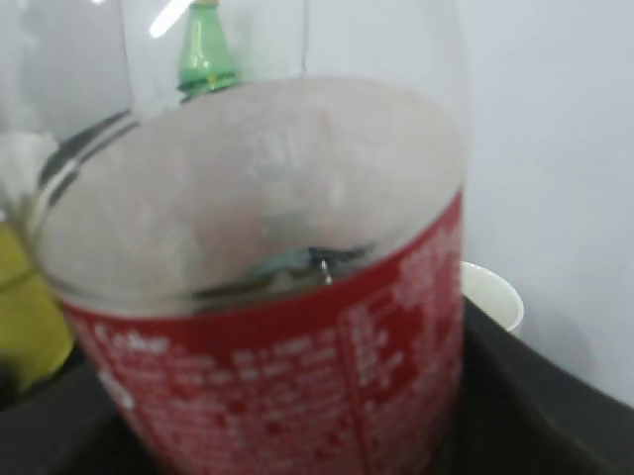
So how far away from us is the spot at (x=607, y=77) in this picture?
Maybe 32.4 cm.
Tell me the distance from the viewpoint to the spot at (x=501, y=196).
Close to 41.6 cm.
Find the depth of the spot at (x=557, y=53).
The depth is 34.5 cm.
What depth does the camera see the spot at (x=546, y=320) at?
The spot at (x=546, y=320) sits about 42.3 cm away.
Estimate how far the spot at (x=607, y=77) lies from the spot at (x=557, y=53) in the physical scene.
Straight line: 3.9 cm.
